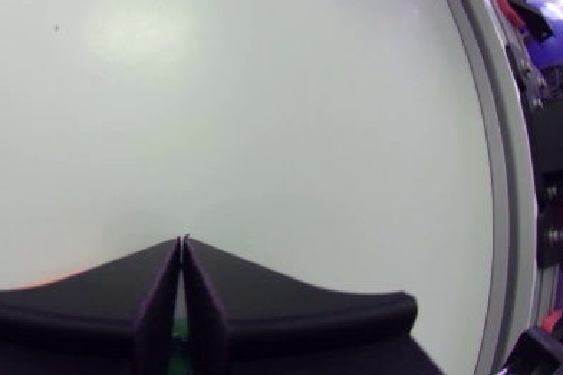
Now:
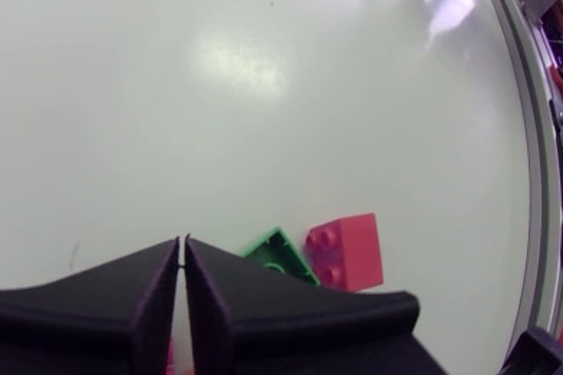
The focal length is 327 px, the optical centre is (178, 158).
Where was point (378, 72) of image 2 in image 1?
[238, 89]
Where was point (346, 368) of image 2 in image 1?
on the gripper
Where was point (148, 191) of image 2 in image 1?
out of view
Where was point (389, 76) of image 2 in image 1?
[260, 89]
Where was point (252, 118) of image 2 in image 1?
[38, 246]
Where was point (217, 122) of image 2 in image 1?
out of view
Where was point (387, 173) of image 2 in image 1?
[265, 259]
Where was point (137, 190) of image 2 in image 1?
out of view
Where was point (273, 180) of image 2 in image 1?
hidden
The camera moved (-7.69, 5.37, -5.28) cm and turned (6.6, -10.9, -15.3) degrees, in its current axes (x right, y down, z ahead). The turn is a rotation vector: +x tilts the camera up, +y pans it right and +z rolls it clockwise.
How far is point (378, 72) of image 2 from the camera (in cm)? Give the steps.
In image 1: (238, 89)
Lens distortion: too large to triangulate
Depth ≈ 18.1 cm
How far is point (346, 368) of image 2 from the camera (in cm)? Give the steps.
In image 1: it moves with the camera, so can't triangulate
Depth ≈ 4.0 cm
